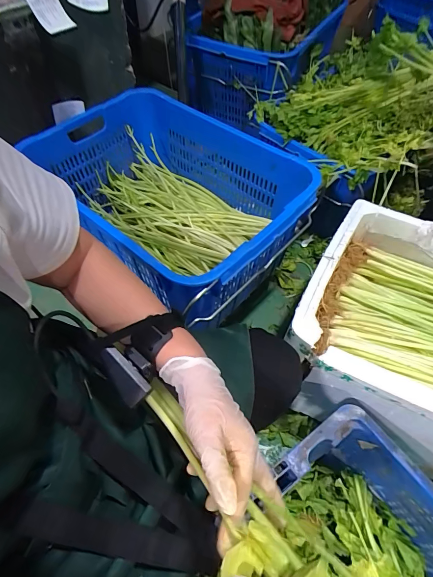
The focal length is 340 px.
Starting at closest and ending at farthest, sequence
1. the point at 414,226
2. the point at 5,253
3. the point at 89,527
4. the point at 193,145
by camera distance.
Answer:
1. the point at 5,253
2. the point at 89,527
3. the point at 414,226
4. the point at 193,145

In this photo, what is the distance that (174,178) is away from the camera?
973mm

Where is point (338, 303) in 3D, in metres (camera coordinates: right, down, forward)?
(0.249, 0.032, 0.690)

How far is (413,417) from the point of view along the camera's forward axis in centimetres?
53.6

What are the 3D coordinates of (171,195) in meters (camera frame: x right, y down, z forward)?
(-0.123, -0.254, 0.921)

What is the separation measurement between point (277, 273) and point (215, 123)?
18.51 inches

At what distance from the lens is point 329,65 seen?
3.795ft

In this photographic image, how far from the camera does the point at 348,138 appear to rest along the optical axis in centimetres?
95.9

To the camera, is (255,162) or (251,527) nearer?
(251,527)

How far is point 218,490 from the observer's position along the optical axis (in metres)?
0.277

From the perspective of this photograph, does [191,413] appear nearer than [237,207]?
Yes

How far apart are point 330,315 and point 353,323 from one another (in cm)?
4.2

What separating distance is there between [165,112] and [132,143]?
136 mm

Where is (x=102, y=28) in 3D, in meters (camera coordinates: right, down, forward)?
(-0.296, -0.673, 0.874)

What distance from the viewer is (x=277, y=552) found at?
255 mm

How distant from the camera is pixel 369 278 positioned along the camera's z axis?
0.741 meters

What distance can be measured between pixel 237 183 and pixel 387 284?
44.6 centimetres

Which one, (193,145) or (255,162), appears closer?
(255,162)

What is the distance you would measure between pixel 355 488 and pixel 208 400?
0.481 metres

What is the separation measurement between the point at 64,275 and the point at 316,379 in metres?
0.449

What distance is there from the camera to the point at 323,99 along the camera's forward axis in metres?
1.014

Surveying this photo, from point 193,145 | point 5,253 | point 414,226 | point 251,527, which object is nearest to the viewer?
point 5,253

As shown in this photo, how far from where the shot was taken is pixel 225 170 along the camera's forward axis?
897 mm
